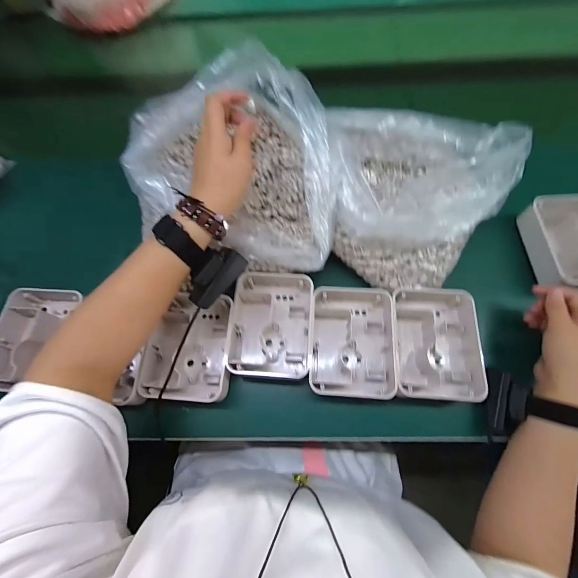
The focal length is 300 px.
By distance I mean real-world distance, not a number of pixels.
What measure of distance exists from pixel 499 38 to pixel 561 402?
2.517 feet

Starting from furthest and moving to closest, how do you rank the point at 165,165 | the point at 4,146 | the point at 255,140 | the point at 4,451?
the point at 4,146 > the point at 255,140 > the point at 165,165 > the point at 4,451

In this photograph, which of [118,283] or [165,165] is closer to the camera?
[118,283]

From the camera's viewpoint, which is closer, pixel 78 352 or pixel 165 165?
pixel 78 352

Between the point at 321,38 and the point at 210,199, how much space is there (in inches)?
26.49

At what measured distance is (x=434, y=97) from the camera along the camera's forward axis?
0.696m

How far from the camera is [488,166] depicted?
380 millimetres

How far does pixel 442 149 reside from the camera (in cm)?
41.4

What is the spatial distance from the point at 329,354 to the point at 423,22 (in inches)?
29.80

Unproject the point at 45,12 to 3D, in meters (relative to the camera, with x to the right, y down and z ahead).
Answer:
(-0.538, -0.611, 0.670)

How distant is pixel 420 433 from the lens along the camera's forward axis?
0.385 metres

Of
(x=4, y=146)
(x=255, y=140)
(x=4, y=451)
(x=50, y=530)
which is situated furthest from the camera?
(x=4, y=146)

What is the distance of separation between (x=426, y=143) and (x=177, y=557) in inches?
20.20

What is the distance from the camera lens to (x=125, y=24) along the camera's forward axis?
66.7 centimetres

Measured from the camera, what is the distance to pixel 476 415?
0.358 m

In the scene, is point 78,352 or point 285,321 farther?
point 285,321

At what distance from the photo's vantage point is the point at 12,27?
64.7cm

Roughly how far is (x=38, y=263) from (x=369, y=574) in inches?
31.93

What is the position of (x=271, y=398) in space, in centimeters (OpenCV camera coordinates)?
(-2.3, 14.5, 40.2)

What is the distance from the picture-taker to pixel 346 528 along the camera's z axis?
24.7 cm

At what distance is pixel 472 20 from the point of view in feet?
2.179

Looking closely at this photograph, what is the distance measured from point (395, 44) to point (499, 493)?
85.2 centimetres

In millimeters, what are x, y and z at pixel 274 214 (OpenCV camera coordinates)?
(-19, -98, 398)
